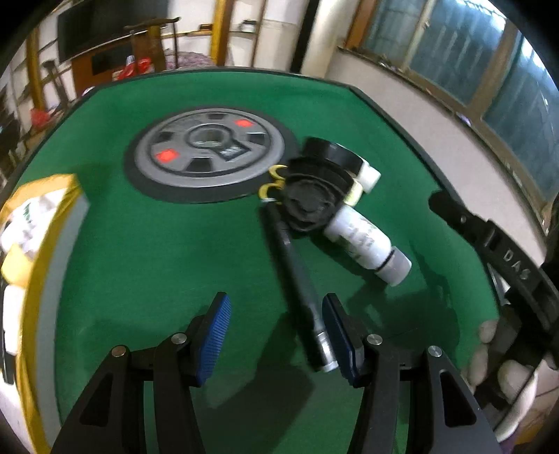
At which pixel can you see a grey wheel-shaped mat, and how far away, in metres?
(210, 150), 0.233 metres

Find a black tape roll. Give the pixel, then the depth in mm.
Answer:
(314, 199), 175 mm

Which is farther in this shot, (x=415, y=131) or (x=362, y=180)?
(x=415, y=131)

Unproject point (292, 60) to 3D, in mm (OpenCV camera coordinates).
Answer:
(140, -1528, 1351)

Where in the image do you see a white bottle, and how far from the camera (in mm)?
[367, 244], 159 mm

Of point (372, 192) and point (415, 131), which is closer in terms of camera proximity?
point (372, 192)

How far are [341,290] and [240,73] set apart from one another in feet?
1.903

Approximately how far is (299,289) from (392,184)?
22.5cm

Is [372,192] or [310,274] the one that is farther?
[372,192]

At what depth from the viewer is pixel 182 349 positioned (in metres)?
0.069

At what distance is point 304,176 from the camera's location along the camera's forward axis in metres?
0.178

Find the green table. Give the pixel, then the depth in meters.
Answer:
(175,262), 0.155 meters

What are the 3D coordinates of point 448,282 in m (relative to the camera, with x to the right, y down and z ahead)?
(0.209, 0.051, 0.194)

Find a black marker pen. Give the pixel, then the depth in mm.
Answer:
(297,276), 156 mm

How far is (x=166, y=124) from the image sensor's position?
0.843 ft

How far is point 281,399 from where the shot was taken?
11.6 cm

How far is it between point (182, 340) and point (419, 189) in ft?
1.180

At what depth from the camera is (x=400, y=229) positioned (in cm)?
22.2

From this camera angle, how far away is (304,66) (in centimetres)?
134.6

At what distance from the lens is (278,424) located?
0.105 metres

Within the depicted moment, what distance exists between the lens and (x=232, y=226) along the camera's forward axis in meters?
0.182

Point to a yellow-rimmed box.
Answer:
(38, 251)

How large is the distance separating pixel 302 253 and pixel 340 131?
0.265m
